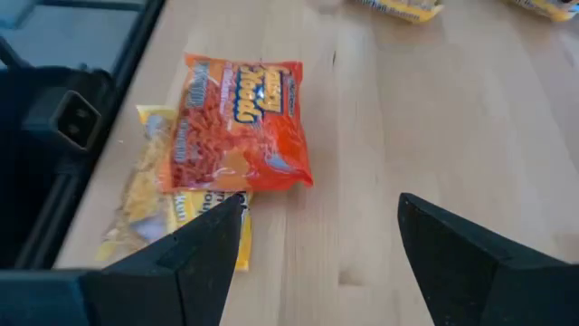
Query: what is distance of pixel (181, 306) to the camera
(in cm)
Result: It's about 6.2 cm away.
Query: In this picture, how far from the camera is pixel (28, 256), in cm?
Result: Somewhere near 23.8 cm.
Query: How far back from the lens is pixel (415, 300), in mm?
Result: Approximately 228 mm.
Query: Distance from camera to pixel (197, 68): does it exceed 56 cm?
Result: no
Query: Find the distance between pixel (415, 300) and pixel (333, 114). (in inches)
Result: Around 7.3 in.
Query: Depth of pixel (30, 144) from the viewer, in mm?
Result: The depth is 264 mm.
